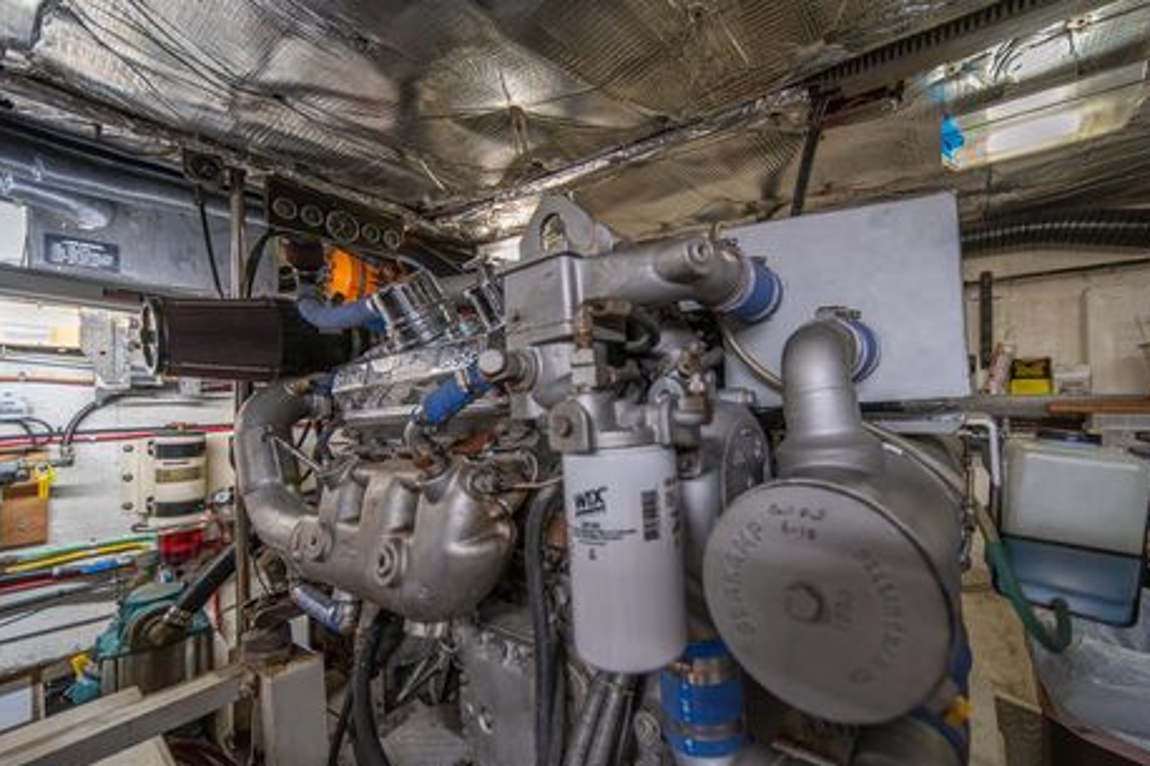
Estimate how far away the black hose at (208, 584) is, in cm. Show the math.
Edge pixels: (234, 545), (175, 611)
True size ~ 27.3 cm
Size in pixels = sqrt((234 - 175)**2 + (611 - 545)**2) = 89 px
Focal length ~ 470 px
Distance = focal length * true size / size in pixels = 470 * 27.3 / 89 = 144.2 cm
